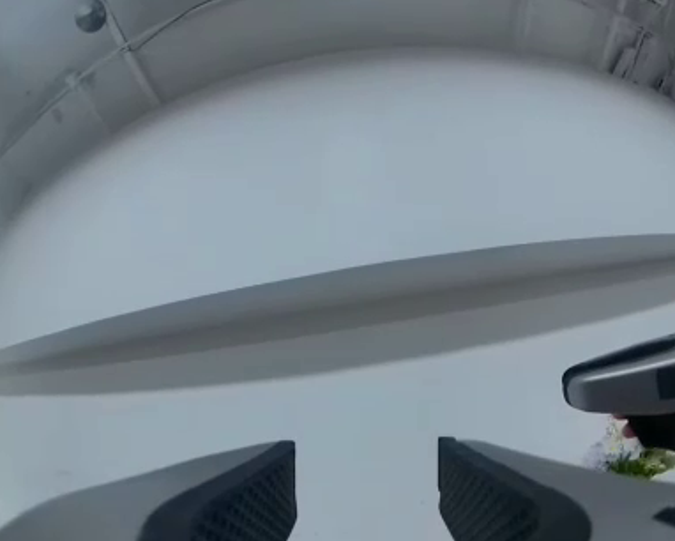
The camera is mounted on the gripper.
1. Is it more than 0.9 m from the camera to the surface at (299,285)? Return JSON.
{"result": false}
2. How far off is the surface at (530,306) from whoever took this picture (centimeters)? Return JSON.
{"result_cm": 56.2}
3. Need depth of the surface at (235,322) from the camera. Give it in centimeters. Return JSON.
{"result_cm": 65.3}
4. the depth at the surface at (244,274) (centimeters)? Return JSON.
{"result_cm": 54.5}
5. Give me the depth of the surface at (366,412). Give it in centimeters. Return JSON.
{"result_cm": 50.0}
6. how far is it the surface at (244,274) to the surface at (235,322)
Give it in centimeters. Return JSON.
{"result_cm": 17.7}
